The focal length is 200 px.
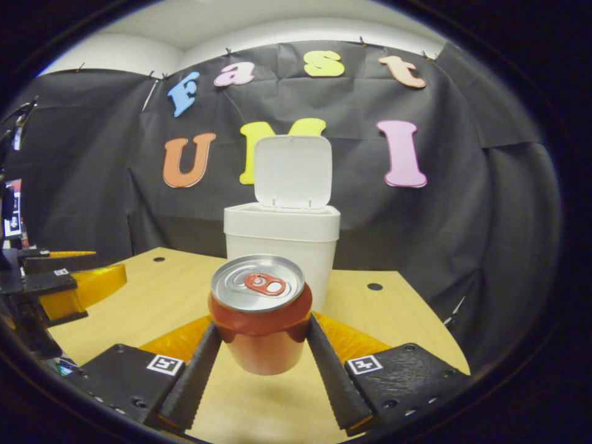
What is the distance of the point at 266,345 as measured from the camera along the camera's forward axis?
0.095m

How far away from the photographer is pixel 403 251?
0.680 metres

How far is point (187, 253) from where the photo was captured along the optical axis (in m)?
0.800

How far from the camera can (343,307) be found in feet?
1.561

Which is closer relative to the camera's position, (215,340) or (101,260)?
(215,340)

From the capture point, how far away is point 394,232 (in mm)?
671

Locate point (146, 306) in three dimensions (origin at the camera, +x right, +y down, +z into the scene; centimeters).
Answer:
(-38.4, 25.3, 36.2)

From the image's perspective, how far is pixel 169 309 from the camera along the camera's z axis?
37.5 cm

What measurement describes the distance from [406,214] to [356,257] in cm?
26.3

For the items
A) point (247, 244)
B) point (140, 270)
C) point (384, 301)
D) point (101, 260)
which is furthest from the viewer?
point (101, 260)

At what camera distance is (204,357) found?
2.88 inches

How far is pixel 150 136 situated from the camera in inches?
30.12

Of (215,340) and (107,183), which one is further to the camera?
(107,183)

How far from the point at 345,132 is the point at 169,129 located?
2.862 feet

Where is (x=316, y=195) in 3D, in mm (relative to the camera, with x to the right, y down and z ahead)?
(49, -71, 468)

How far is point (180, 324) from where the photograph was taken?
332 mm

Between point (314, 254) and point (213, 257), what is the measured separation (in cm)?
62.0

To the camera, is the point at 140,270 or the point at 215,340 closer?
the point at 215,340

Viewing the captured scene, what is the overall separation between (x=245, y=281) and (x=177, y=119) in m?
1.096

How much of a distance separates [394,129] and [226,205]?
0.763 metres

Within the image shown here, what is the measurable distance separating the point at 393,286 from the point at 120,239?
127.8cm

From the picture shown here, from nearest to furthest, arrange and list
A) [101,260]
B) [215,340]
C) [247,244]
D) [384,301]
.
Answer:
1. [215,340]
2. [247,244]
3. [384,301]
4. [101,260]

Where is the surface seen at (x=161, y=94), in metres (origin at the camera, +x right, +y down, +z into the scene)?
(-0.770, -0.923, 0.740)
